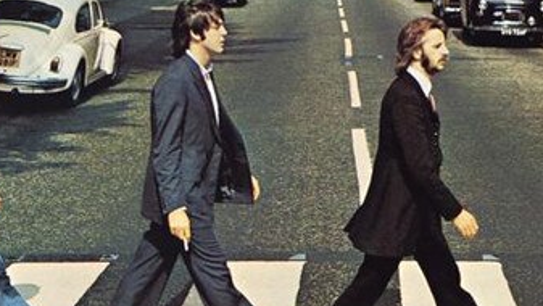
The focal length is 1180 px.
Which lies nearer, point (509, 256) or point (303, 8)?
point (509, 256)

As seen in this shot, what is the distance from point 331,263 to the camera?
26.8 ft

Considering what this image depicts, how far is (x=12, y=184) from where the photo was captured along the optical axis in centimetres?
1131

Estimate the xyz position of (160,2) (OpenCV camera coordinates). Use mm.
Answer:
(-4257, -5778, 45569)

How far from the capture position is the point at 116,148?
1323 centimetres

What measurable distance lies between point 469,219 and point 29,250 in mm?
4243

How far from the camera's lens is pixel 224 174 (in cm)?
596

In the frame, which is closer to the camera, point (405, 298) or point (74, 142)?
point (405, 298)

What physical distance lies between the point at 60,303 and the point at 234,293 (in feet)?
5.91

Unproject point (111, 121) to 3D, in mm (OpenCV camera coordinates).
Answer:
(-2068, -408, 15455)

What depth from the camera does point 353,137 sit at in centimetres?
1388

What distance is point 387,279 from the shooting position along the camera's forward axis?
5704 mm

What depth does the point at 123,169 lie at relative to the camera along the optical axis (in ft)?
39.1

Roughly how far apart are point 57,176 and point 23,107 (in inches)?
221

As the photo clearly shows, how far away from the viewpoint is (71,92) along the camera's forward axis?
1700 centimetres

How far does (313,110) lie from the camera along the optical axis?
16.3m

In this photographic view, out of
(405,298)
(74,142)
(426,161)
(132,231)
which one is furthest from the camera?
(74,142)

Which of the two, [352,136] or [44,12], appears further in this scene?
[44,12]

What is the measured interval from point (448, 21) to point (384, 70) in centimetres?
1355

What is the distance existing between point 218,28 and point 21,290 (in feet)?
8.71

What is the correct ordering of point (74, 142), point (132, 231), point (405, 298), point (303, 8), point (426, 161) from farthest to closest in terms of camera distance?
point (303, 8)
point (74, 142)
point (132, 231)
point (405, 298)
point (426, 161)

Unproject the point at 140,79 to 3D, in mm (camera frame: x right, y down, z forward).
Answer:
(-2256, -1269, 20585)

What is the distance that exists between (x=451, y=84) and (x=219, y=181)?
46.3 feet
